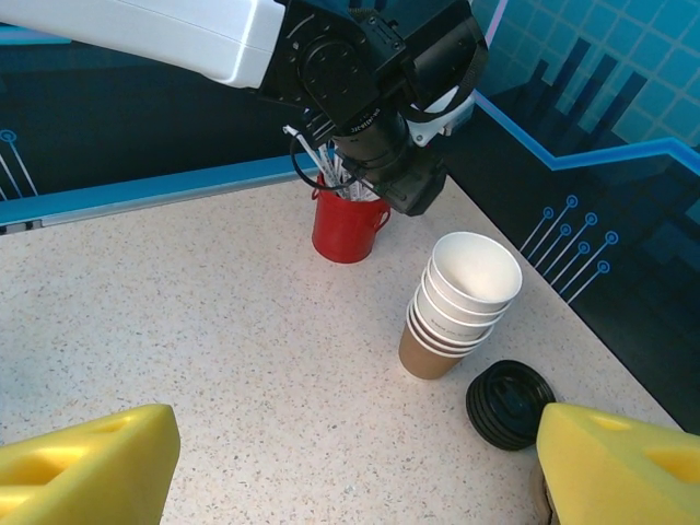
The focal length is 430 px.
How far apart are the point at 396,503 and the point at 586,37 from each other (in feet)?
1.928

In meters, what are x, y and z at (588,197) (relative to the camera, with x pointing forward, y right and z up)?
(0.575, 0.321, 0.094)

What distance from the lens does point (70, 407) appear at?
16.75 inches

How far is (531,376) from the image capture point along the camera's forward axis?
478 mm

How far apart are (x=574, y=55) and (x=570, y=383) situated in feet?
1.393

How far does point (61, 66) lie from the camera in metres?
0.509

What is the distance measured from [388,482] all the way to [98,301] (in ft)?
1.281

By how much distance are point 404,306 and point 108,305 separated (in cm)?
36.9

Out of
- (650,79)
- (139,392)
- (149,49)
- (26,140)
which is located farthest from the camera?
(26,140)

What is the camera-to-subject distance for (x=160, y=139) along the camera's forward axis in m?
0.636

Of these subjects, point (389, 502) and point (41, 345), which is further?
point (41, 345)

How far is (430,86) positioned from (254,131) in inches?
18.21

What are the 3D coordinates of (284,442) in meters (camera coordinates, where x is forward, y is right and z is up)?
(0.443, -0.069, -0.182)

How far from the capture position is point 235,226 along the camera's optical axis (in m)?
0.622

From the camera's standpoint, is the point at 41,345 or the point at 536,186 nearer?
the point at 41,345

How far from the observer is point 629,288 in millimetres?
555

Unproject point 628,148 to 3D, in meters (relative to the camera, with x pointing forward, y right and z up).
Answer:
(0.517, 0.338, 0.145)

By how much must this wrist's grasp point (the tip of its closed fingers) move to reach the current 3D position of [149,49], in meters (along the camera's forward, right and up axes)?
(0.122, -0.104, 0.145)

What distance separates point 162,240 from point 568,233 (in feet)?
1.878

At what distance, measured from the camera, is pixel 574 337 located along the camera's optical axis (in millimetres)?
603

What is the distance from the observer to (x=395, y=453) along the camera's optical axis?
455 mm

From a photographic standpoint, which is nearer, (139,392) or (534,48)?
(139,392)

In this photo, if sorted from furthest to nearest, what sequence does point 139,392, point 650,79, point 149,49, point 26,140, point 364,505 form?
point 26,140, point 650,79, point 139,392, point 364,505, point 149,49

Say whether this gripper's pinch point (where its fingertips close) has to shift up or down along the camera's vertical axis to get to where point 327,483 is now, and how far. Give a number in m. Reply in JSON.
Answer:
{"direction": "down", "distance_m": 0.181}

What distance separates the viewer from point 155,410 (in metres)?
0.086

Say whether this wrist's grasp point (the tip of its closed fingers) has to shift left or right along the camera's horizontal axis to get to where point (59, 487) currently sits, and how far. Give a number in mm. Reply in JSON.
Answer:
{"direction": "left", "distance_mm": 43}

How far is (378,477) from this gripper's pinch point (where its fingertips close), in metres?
0.390
